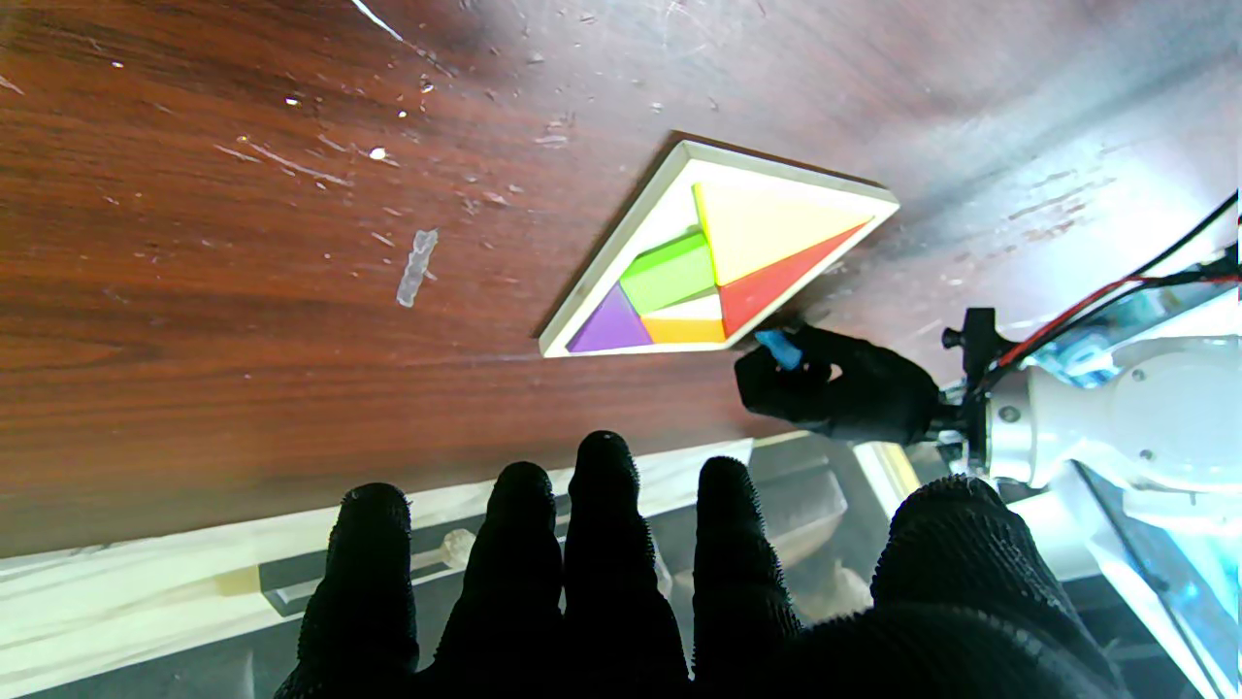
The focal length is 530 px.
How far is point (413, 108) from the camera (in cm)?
16.9
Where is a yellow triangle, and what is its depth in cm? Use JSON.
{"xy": [761, 224], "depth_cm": 28.2}
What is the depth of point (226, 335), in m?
0.24
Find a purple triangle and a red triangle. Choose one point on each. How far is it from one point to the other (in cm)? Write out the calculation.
Purple triangle: at (614, 331), depth ≈ 34.2 cm
Red triangle: at (757, 289), depth ≈ 35.3 cm
Gap in the image plane ≈ 9.9 cm
Depth gap = 35.3 − 34.2 = 1.1 cm
Total distance = √(gap in the image plane² + depth gap²) = √(9.9² + 1.1²) = 10.0 cm
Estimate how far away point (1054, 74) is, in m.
0.25
